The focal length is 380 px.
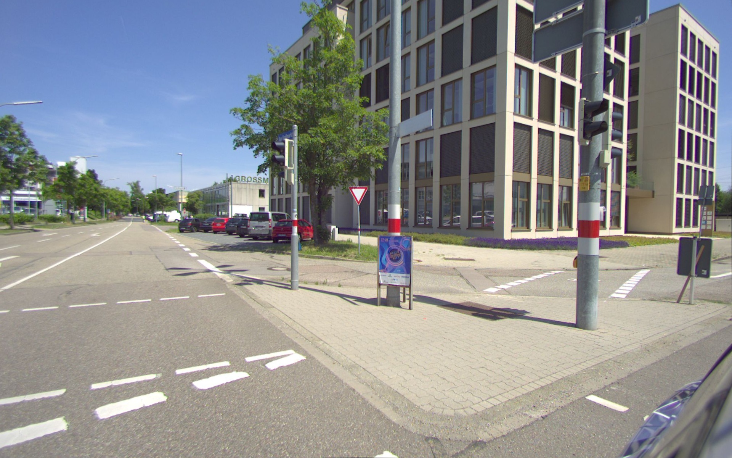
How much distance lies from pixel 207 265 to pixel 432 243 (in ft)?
44.5

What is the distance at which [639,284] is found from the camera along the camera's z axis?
32.5 feet

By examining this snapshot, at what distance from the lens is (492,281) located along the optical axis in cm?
999

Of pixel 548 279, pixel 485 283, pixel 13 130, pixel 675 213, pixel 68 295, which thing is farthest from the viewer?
pixel 675 213

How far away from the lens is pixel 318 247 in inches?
692

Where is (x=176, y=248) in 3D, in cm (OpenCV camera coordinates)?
(-938, 116, 1923)

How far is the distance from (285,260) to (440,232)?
15771mm

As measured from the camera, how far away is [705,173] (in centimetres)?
4380

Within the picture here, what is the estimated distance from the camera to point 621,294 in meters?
8.31

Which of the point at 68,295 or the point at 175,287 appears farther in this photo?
the point at 175,287

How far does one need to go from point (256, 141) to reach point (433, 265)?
9392 mm

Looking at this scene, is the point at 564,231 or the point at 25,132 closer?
the point at 564,231

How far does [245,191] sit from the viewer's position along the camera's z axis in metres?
73.2

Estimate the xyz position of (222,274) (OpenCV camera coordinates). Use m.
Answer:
(-3.84, 1.32, 10.49)

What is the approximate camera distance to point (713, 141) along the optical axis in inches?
1787

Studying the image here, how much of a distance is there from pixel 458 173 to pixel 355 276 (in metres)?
17.9

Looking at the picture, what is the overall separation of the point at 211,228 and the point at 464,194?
22.5 m

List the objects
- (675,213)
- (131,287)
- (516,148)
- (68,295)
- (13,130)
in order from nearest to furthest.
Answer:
(68,295)
(131,287)
(516,148)
(13,130)
(675,213)

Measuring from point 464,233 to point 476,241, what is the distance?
16.0ft

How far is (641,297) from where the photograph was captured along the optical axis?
8.04 meters

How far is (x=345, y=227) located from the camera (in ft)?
120

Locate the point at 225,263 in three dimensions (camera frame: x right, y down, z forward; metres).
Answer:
(-4.70, 1.30, 13.10)

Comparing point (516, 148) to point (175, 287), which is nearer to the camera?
point (175, 287)
